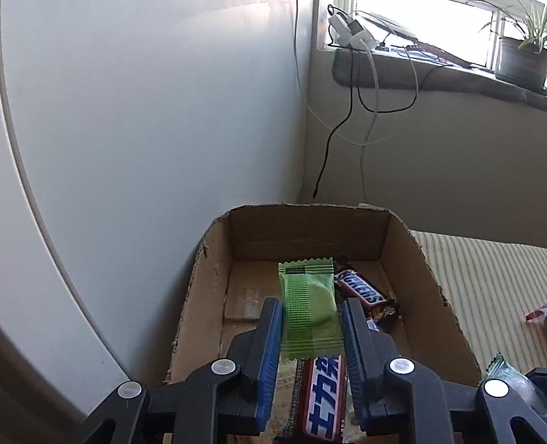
What distance is point <363, 95> from the camera at? Answer in a sentence. That's 0.569 m.
Depth reading at point <335, 154>? Tell me briefly. Estimated at 0.636 m.
What is the Euclidean distance between point <312, 283> and the light green crinkly wrapped snack at <308, 309>? Tell me briefly. Estimated: 0.013 m.
